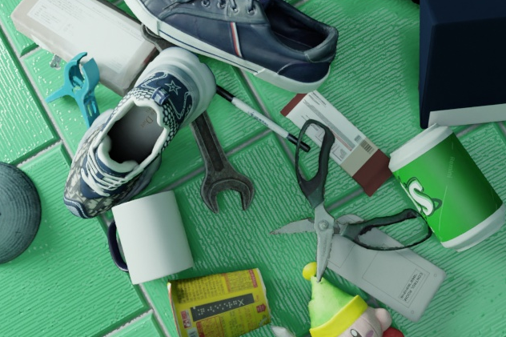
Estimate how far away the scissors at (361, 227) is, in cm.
90.6
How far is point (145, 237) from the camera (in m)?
0.877
